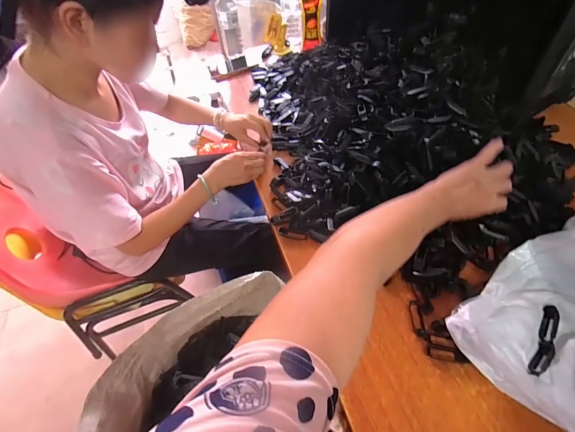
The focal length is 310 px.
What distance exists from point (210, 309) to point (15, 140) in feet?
1.269

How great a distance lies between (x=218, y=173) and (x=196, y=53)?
220.1 centimetres

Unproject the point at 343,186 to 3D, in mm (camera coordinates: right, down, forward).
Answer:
(105, -56, 569)

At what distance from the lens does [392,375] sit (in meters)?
0.444

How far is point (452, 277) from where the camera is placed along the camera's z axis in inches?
19.53

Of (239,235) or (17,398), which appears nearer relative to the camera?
(239,235)

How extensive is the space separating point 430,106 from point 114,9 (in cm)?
53.4

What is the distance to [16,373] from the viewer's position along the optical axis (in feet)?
3.560

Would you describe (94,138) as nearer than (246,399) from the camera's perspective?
No

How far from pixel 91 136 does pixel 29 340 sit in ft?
3.397

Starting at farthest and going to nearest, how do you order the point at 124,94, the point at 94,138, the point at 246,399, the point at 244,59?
the point at 244,59 > the point at 124,94 > the point at 94,138 > the point at 246,399

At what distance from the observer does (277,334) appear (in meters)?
0.206

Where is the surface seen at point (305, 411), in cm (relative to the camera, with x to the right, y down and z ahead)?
(1.0, 11.3, 18.4)

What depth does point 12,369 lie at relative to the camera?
1089 mm

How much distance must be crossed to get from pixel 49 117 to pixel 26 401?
1091mm

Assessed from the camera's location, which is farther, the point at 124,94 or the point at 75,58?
the point at 124,94

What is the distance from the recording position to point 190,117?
801mm

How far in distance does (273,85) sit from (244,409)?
0.856 metres

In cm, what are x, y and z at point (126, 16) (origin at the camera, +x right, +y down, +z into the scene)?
(-23.2, -28.9, 42.7)

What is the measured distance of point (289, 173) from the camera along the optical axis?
66.4 cm

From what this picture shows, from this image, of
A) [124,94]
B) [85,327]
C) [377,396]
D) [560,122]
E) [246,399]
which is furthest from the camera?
[85,327]

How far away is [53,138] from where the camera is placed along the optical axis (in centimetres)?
46.8

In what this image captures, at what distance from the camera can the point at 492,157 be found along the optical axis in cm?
44.6
